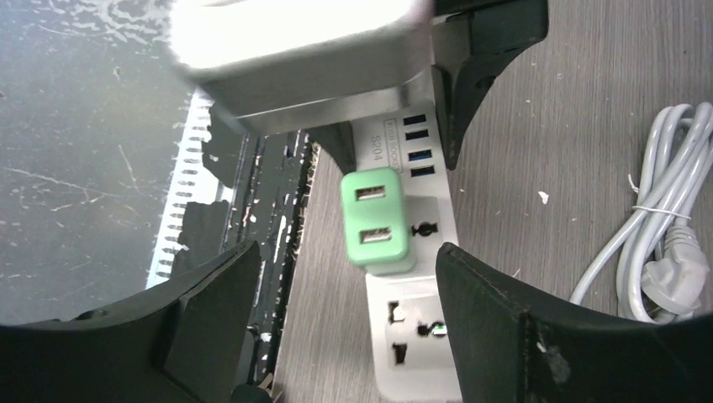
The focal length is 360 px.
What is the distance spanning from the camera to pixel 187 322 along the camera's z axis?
0.086 m

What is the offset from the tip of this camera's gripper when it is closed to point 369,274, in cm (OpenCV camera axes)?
(1.2, 1.5, 2.8)

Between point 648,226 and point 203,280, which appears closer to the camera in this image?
point 203,280

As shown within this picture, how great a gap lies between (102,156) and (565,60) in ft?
1.452

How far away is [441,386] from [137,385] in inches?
5.68

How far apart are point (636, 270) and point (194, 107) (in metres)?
0.388

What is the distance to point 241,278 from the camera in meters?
0.128

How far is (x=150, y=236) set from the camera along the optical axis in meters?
0.336

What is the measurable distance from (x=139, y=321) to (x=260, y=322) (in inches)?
9.86

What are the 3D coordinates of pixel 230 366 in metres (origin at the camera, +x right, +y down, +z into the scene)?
(-0.039, 0.052, 0.117)

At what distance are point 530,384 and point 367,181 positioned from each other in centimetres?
9.6

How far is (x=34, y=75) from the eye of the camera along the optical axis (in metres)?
0.401

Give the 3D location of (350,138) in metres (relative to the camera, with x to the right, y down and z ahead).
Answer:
(-0.001, -0.036, 0.198)

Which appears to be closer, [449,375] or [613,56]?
[449,375]

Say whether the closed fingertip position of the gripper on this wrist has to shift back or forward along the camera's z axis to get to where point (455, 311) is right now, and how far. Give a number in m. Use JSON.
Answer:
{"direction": "back", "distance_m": 0.029}

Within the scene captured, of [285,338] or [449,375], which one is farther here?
[285,338]

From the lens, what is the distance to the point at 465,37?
11.5 centimetres

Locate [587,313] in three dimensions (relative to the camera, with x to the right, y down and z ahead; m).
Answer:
(0.049, 0.023, 0.076)

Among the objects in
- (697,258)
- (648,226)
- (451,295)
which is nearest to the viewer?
(451,295)

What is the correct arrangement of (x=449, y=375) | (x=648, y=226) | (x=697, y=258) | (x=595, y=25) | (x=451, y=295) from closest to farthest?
1. (x=451, y=295)
2. (x=449, y=375)
3. (x=697, y=258)
4. (x=648, y=226)
5. (x=595, y=25)

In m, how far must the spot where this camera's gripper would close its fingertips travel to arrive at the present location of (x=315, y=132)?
0.056

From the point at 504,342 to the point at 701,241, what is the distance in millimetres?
282

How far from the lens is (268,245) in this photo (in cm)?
31.8

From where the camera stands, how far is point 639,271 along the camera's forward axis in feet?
0.769

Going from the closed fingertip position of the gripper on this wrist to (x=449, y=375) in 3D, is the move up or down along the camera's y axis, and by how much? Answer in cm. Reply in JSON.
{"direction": "down", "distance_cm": 6.3}

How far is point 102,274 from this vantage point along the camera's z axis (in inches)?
13.28

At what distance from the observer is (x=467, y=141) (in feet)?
1.002
